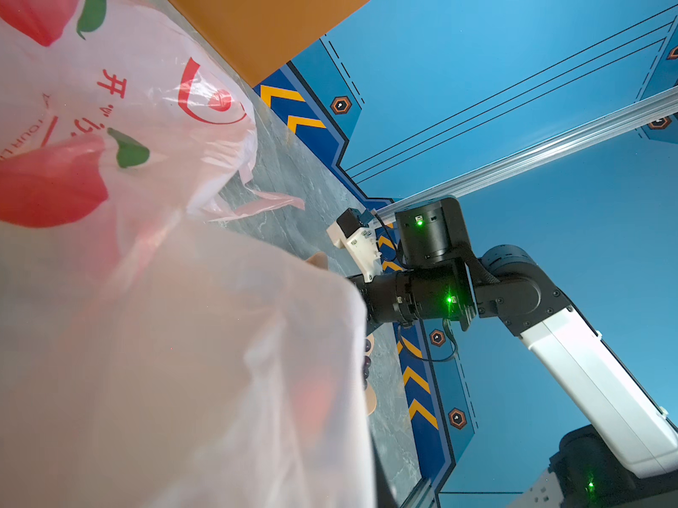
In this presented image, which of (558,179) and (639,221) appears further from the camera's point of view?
(558,179)

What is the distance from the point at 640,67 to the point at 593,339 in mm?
726

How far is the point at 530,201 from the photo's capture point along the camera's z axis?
0.81m

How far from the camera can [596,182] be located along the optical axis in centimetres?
74.3

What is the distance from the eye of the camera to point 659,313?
2.041 ft

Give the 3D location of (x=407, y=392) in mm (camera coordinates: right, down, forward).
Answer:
(200, 378, 832)

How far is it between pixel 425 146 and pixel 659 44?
19.51 inches

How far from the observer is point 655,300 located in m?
0.63

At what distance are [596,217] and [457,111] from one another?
0.46 metres

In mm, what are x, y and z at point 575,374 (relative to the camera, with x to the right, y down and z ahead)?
(235, 112, 278)

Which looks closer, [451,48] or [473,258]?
[473,258]

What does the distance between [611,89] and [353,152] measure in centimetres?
63.3

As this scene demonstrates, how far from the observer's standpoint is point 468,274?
0.30 meters

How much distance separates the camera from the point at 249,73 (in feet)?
1.73

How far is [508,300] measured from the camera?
0.27 metres

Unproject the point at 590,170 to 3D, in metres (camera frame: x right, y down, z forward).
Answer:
(0.687, -0.213, 0.755)

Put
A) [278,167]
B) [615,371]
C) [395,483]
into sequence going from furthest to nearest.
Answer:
1. [395,483]
2. [278,167]
3. [615,371]

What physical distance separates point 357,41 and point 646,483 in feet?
2.18

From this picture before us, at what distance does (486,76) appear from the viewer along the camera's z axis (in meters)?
0.59

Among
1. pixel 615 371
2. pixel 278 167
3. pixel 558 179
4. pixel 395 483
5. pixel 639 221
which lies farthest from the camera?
pixel 558 179

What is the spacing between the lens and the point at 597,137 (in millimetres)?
750

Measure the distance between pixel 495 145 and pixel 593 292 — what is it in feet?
1.41

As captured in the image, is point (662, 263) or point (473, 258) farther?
point (662, 263)
